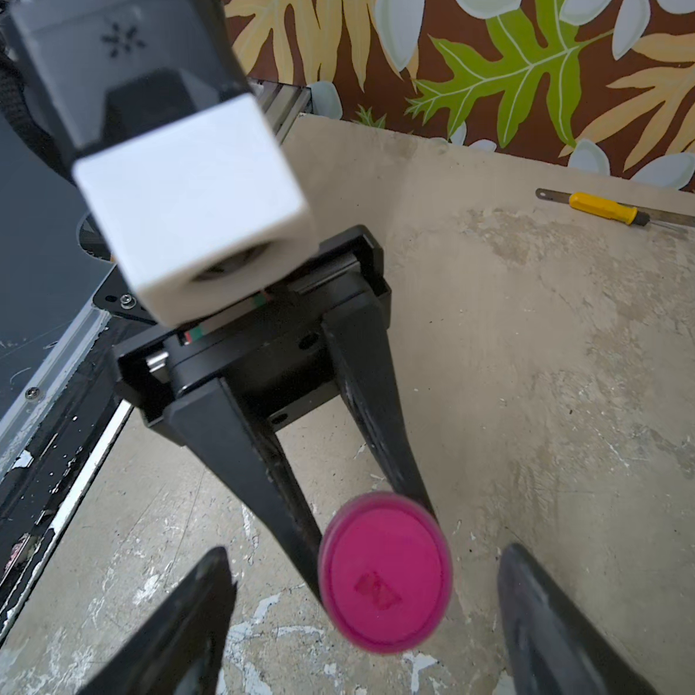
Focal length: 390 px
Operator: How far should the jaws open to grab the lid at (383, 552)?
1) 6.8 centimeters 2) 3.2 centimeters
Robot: 2)
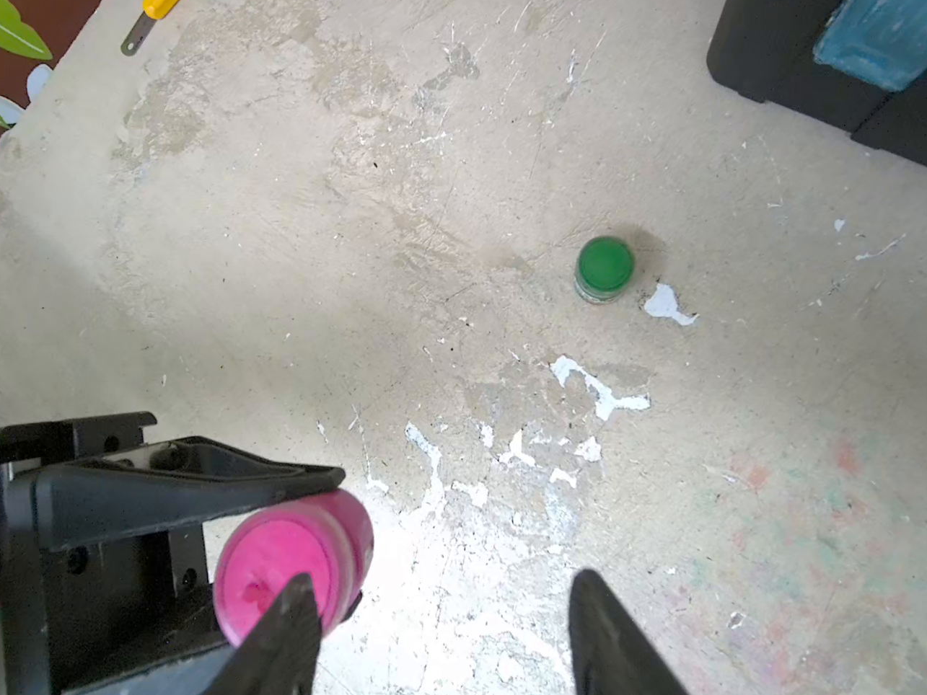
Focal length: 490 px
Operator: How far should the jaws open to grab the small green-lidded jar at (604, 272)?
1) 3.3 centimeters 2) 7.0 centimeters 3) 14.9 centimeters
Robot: 1)
